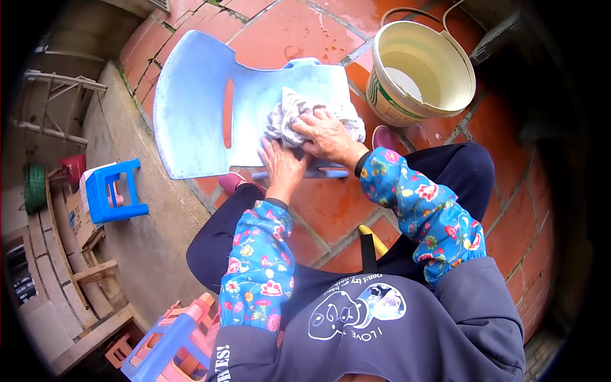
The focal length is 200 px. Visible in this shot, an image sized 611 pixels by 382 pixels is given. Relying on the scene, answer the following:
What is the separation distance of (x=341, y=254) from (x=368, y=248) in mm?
343

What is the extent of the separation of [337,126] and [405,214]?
0.726 feet

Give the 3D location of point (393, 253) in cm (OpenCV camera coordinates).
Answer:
(20.3, 12.2, 37.2)

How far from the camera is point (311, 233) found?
0.762 metres

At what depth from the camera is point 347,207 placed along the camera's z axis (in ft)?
2.391

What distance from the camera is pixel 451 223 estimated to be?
0.195 metres

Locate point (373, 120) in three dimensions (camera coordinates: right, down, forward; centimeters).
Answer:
(28.1, -28.2, 65.8)

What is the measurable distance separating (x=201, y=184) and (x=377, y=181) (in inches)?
30.32

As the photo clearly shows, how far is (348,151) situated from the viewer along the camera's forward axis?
1.170 ft

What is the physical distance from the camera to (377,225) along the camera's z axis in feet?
2.370

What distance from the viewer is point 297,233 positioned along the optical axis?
30.13 inches

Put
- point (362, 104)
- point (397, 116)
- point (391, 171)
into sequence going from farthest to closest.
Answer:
point (362, 104), point (397, 116), point (391, 171)

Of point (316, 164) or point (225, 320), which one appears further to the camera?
point (316, 164)

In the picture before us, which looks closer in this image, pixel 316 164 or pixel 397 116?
pixel 316 164

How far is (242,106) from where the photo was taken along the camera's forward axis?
0.460 metres

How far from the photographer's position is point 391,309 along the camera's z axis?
0.191m

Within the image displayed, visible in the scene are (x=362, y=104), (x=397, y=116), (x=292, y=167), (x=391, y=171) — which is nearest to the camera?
(x=391, y=171)

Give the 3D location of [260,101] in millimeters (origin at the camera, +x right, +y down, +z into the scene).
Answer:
(-99, -251, 470)

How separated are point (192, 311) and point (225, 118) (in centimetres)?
74.8

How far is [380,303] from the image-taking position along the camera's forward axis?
0.686ft

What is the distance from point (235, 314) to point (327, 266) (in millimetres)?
598

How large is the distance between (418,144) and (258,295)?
729 millimetres
